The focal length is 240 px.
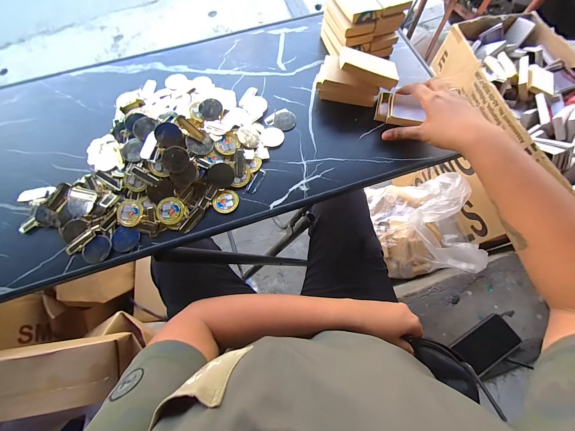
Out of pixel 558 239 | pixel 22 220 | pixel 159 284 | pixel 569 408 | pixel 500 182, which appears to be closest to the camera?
pixel 569 408

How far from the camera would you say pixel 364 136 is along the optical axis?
0.396m

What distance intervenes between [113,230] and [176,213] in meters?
0.087

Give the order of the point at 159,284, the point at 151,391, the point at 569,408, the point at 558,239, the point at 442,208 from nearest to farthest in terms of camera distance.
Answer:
the point at 569,408 < the point at 151,391 < the point at 558,239 < the point at 159,284 < the point at 442,208

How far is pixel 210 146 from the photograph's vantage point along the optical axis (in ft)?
1.192

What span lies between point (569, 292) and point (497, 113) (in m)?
0.522

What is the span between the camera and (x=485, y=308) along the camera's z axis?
2.001 ft

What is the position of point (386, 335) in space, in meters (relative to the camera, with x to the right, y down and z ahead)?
(0.137, 0.166, 0.335)

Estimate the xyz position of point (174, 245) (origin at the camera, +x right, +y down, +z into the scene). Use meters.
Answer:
(-0.160, 0.043, 0.343)

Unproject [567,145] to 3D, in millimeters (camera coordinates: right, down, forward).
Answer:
(570, -142, 492)

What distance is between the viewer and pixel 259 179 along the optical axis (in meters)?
0.369

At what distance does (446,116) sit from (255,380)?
1.247 ft

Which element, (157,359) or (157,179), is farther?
(157,179)

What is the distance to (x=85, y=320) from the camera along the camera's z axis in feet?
2.319

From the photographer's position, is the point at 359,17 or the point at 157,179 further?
the point at 359,17

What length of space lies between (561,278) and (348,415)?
25.2cm

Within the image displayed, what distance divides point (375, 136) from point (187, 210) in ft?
1.044

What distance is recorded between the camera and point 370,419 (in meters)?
0.173

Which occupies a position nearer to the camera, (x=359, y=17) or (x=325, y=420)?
(x=325, y=420)

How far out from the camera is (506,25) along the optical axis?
27.86 inches

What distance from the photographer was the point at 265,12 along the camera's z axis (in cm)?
160.3

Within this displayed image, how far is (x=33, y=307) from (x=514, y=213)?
101.9cm

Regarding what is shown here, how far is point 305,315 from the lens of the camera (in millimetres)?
320
